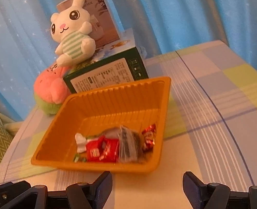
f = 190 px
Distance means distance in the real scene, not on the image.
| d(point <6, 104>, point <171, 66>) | 51.1 inches |
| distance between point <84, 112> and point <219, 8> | 21.7 inches |
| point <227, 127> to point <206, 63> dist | 10.4 inches |
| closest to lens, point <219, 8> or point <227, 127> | point <227, 127> |
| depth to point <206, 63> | 20.4 inches |
